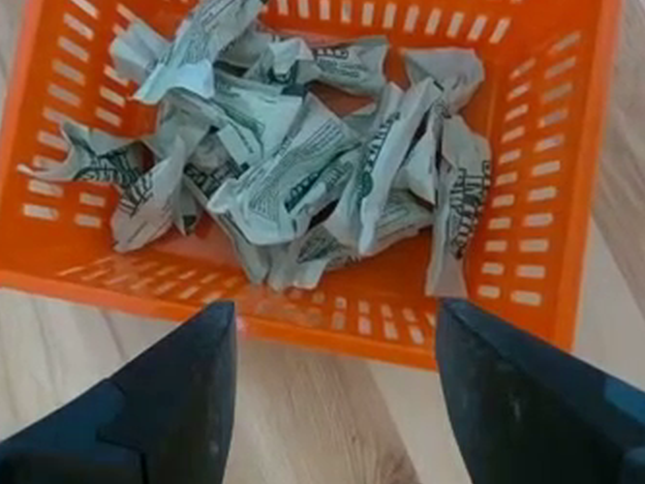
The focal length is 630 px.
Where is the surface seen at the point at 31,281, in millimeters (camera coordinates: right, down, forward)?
(-76, 10, 159)

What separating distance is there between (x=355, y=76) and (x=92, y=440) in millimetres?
163

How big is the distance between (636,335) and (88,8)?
0.201 metres

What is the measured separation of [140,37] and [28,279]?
0.082 meters

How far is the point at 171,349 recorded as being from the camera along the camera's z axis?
8.4 cm

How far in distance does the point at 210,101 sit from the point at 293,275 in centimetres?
5.8

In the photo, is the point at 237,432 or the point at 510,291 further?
the point at 237,432

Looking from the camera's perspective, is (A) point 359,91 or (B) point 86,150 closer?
(B) point 86,150

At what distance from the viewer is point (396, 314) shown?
0.620 feet

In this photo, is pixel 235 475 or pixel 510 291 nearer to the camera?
pixel 510 291

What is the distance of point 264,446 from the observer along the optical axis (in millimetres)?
212

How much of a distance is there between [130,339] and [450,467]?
0.115 m

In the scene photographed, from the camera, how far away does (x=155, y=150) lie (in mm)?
198

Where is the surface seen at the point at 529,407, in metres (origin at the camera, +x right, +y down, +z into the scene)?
(0.025, 0.020, 0.077)

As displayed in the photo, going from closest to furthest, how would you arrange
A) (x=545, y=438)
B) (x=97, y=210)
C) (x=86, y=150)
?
(x=545, y=438), (x=86, y=150), (x=97, y=210)

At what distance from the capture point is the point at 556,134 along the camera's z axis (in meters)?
0.170

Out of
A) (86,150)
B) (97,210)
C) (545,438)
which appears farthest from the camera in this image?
(97,210)

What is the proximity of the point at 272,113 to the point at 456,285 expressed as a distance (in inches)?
3.10

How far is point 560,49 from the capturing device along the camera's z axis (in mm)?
175

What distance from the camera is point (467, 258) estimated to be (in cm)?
21.0

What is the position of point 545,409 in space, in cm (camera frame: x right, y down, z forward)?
(2.5, 1.9, 7.3)

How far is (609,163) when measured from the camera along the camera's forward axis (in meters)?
0.212

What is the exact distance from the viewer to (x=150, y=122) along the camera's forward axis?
214 mm
